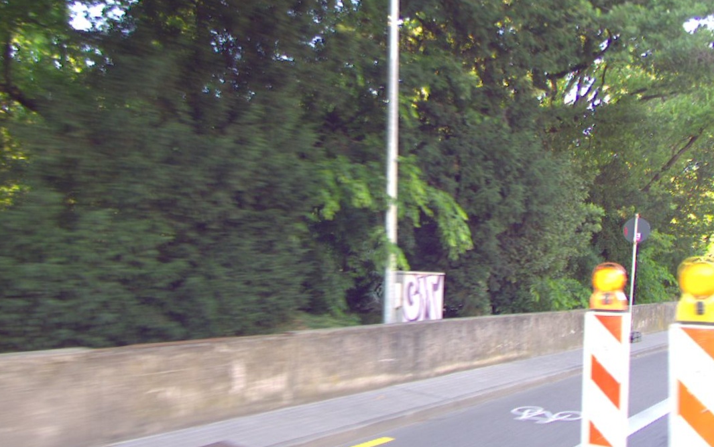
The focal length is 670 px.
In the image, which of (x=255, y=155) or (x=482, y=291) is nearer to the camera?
(x=255, y=155)

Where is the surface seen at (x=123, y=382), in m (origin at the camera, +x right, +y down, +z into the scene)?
(-2.00, 1.31, 5.44)

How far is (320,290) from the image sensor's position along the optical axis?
1116 cm

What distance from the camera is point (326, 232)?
1184cm

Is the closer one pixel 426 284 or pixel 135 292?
pixel 135 292

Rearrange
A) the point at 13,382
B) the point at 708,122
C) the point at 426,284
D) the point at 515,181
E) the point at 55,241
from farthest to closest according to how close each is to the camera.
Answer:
the point at 708,122, the point at 515,181, the point at 426,284, the point at 55,241, the point at 13,382

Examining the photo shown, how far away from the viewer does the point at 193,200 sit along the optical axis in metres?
7.63

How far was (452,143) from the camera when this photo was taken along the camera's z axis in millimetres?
12675

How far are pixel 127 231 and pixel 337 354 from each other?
2.79 metres

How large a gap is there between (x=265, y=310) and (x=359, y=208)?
10.3ft

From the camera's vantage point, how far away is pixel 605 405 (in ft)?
27.8

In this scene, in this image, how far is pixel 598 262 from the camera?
17339 mm

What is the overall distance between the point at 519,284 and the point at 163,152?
10.3m

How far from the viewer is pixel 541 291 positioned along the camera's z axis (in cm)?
1385

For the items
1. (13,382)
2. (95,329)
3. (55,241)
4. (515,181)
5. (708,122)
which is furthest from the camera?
(708,122)

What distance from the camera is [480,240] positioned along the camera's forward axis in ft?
41.9

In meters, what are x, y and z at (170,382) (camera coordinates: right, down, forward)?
(-1.70, 1.39, 5.84)

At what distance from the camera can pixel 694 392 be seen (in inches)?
374

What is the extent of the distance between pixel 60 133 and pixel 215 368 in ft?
9.89

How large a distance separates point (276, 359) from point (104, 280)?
2116 mm

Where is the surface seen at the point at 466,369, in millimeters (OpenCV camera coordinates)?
(1657, 2152, 10293)

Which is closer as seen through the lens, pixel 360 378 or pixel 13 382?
pixel 13 382

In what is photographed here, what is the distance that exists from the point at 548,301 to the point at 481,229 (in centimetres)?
330
